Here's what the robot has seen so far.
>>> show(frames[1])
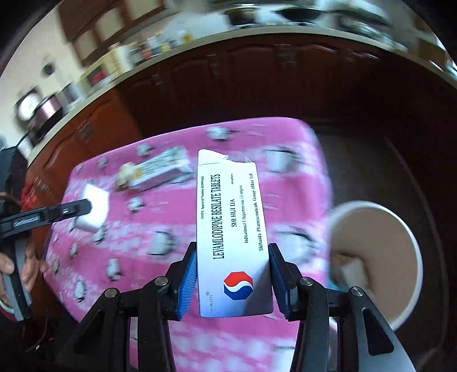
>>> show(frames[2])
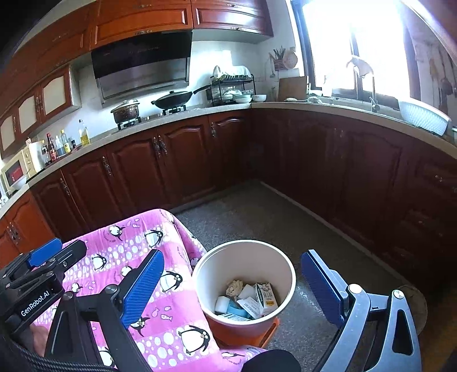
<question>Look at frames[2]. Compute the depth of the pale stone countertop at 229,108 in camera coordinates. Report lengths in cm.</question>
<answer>126.4</answer>
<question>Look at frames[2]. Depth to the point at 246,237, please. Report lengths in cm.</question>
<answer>119.1</answer>
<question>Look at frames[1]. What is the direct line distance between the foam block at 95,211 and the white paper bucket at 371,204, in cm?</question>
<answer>48.2</answer>
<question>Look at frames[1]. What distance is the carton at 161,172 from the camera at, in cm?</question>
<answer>30.5</answer>
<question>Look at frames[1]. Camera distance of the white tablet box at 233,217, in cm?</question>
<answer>11.4</answer>
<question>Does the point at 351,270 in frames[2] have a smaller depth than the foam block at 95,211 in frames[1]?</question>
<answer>no</answer>
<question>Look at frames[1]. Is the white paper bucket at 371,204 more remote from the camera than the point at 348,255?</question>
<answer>no</answer>
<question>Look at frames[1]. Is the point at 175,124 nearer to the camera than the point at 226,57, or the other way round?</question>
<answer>point at 226,57</answer>
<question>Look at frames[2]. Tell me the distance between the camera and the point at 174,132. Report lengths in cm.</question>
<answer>117.0</answer>
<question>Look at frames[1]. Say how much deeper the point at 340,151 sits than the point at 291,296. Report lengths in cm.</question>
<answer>93.4</answer>
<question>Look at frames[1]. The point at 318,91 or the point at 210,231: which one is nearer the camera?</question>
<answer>point at 210,231</answer>
